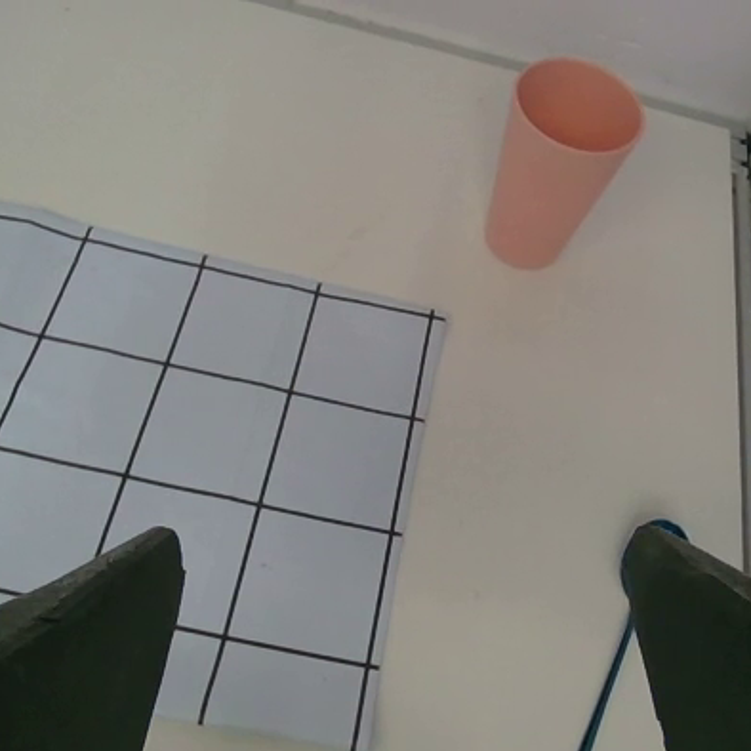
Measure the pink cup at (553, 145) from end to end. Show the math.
True span: about 13.9 cm
Edges: (488, 243), (604, 69)
Span in the image = sqrt((604 - 488)^2 + (243 - 69)^2) = 209 px
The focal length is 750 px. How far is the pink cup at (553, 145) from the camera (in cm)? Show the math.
Depth = focal length * true span / span in the image = 750 * 13.9 / 209 = 49.9 cm
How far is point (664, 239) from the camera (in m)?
0.613
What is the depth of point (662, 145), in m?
0.663
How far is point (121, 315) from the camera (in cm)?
49.7
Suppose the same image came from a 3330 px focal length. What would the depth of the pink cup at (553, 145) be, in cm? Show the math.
Depth = focal length * true span / span in the image = 3330 * 13.9 / 209 = 221.5 cm
